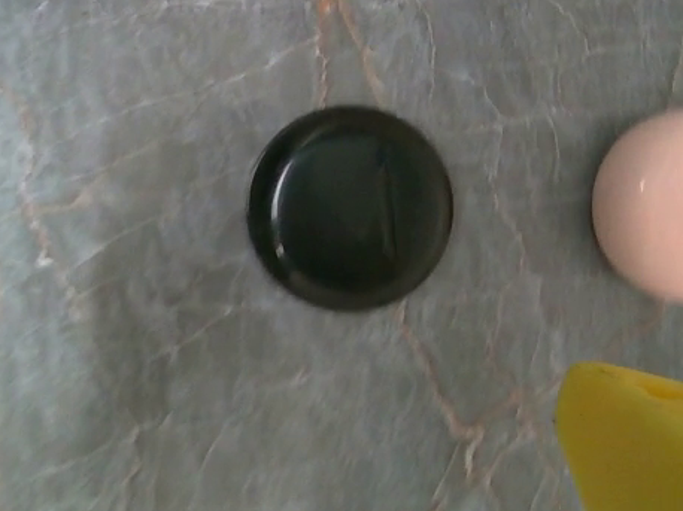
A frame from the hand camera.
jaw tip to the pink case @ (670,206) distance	110 millimeters
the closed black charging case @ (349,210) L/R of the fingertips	right
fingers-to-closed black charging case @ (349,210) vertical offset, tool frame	up: 4 millimeters
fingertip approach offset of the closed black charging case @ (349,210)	50 millimeters
